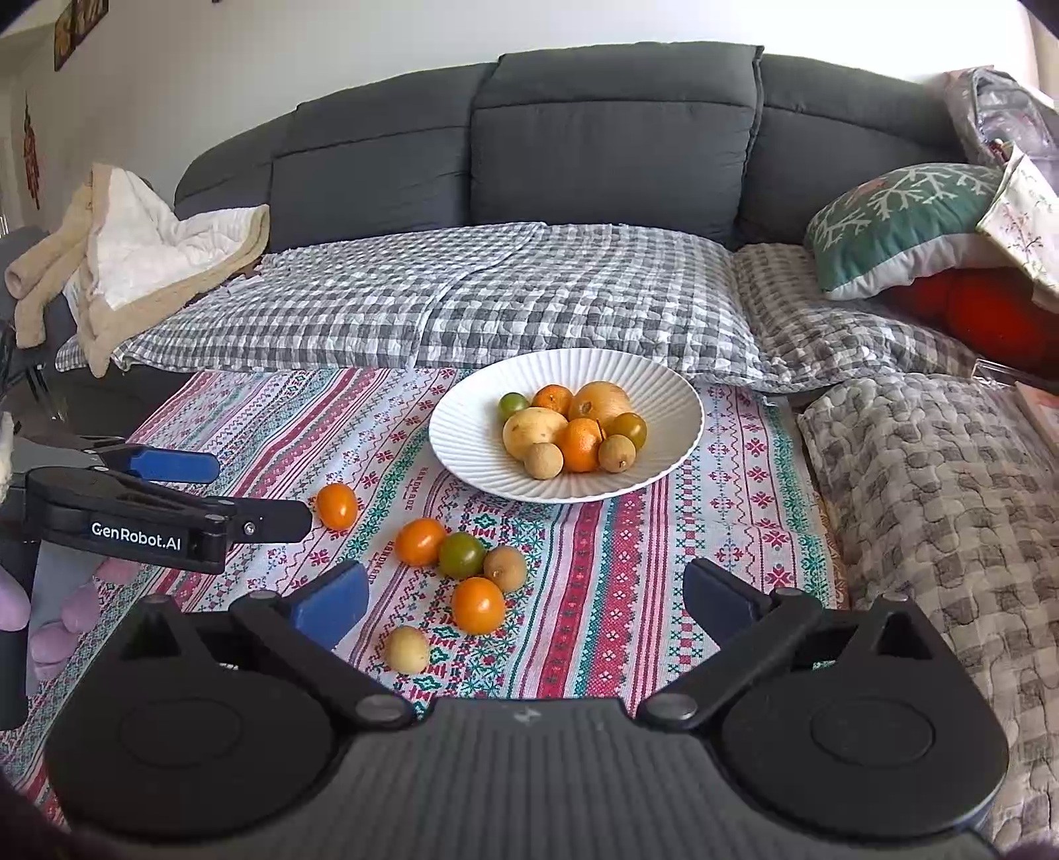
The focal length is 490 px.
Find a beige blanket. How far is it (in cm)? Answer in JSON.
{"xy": [130, 264], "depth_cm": 91.3}
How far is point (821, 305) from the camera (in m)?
0.48
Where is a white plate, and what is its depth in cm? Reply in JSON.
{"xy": [464, 422], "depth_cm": 40.3}
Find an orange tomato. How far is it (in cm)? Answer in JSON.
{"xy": [417, 544], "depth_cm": 31.0}
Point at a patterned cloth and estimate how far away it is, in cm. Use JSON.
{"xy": [939, 485], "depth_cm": 23.2}
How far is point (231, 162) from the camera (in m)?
1.12
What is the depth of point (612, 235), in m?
0.79
